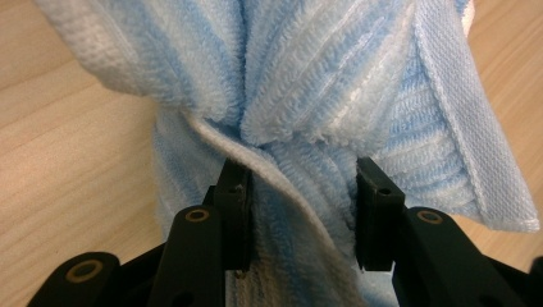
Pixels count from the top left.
Operator: How far back from the lens is the point at (214, 159)? Tell me briefly.
Robot: Roughly 95 mm.
Operator: Find which of the point at (48, 154) and the point at (411, 282) lies farther from the camera. Tell me briefly.
Robot: Looks like the point at (48, 154).
Operator: Checking: how far is the towel at pixel (307, 96) from my camera right now? Tell me briefly.
Robot: About 76 mm.
Operator: Of the two, the point at (14, 201) and the point at (172, 64), which is closest to the camera? Answer in a sentence.
Robot: It's the point at (172, 64).
